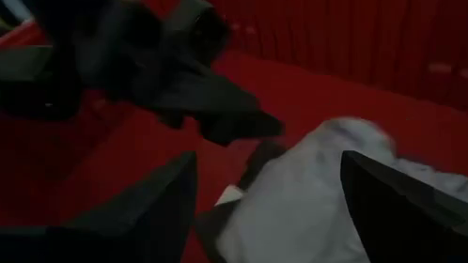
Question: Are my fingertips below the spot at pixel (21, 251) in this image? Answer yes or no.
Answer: No.

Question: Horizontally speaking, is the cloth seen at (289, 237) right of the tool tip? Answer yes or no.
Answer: yes

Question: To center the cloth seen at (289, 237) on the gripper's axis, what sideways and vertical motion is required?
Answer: Go 26 mm right and 122 mm down.

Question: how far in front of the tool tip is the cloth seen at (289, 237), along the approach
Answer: Estimated 97 mm.

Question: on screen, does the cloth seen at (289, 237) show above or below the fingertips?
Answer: The cloth seen at (289, 237) appears below the fingertips in the picture.

